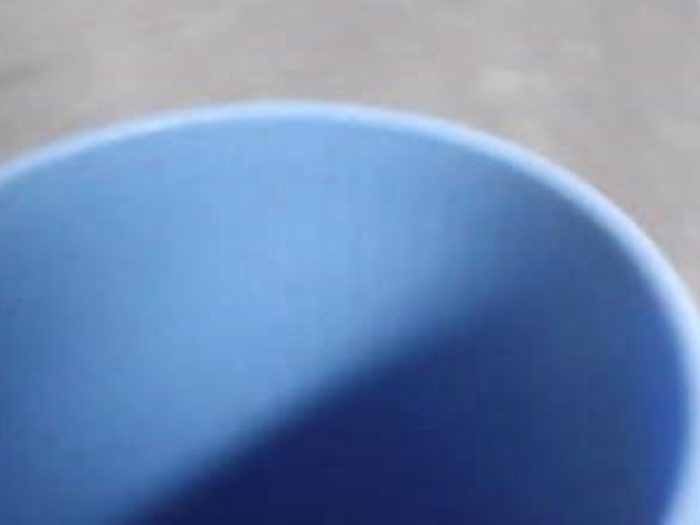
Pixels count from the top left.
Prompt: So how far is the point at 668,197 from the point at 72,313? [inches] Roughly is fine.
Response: 23

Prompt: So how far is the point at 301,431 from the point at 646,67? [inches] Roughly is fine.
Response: 21

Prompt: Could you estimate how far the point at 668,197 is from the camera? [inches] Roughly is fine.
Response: 26

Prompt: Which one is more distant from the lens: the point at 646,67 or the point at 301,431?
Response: point at 646,67

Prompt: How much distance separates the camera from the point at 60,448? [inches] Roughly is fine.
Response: 5

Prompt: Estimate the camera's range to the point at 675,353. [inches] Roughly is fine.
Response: 3

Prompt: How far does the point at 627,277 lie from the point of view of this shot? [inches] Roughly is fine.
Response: 4

